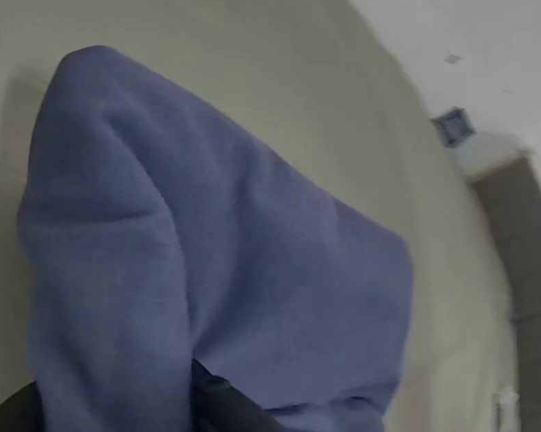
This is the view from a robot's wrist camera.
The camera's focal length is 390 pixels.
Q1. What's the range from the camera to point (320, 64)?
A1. 43.7 cm

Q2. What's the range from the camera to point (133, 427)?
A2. 7.7 cm

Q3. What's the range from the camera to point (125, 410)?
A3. 7.8 cm

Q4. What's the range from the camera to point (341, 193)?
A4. 33.3 cm

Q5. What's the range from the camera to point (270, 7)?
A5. 38.9 cm

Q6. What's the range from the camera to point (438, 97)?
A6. 138.1 cm

